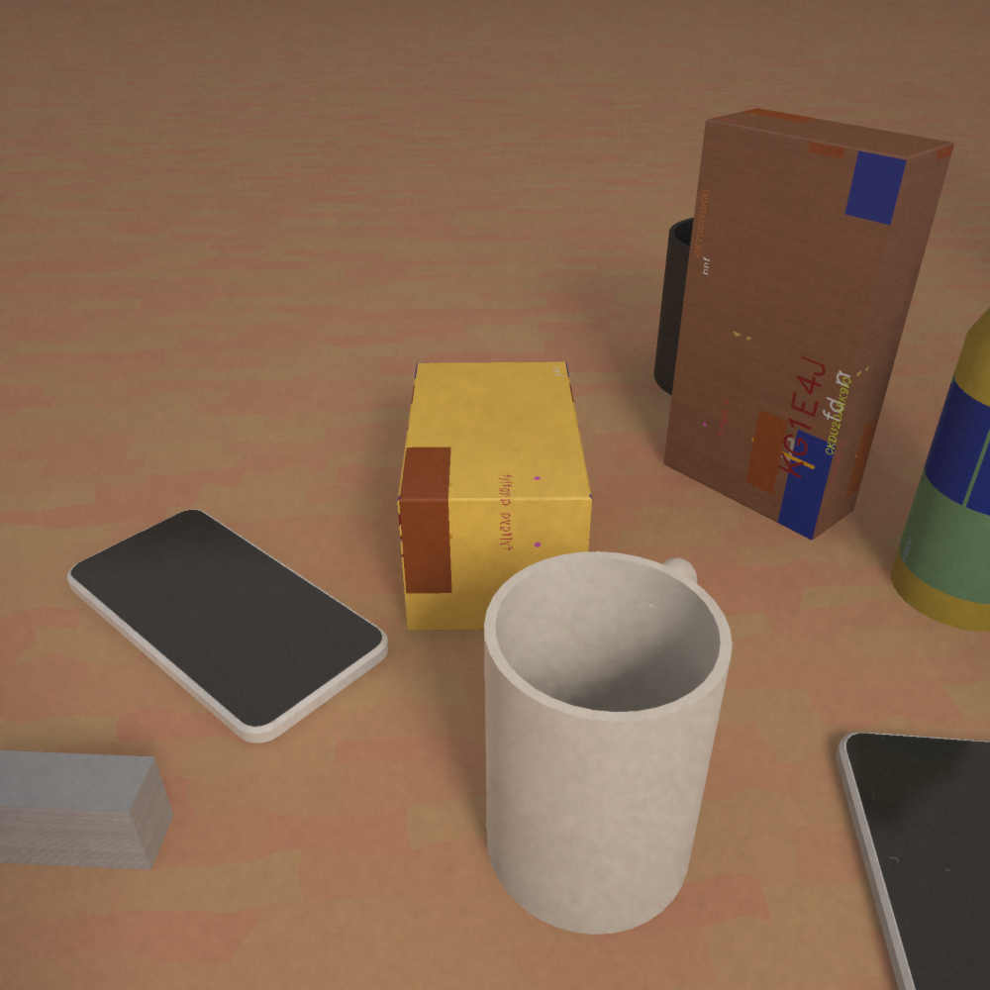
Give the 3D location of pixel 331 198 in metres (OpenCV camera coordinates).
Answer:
(-0.167, -0.302, 0.900)

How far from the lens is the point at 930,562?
1.202 feet

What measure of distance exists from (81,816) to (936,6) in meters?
2.91

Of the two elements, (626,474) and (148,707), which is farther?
(626,474)

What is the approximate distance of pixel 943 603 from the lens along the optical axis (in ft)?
1.21

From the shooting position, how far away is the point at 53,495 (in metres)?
0.46

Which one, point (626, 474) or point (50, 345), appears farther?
point (50, 345)

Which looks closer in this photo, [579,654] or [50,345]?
[579,654]

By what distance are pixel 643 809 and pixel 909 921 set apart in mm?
95

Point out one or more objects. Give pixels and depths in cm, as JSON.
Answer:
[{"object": "mug", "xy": [593, 773], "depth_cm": 22.1}, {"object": "box", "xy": [486, 484], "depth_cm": 34.1}]

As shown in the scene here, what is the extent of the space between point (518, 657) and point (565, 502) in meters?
0.08

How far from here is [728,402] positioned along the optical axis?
1.401 feet

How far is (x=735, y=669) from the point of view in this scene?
35.1 cm

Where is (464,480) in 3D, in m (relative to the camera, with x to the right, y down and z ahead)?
(-0.012, -0.006, 0.343)

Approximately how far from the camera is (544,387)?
40.8cm

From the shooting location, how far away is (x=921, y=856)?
0.897ft

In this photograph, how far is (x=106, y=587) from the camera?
0.38 metres

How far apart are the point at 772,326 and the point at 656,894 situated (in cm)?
24.6
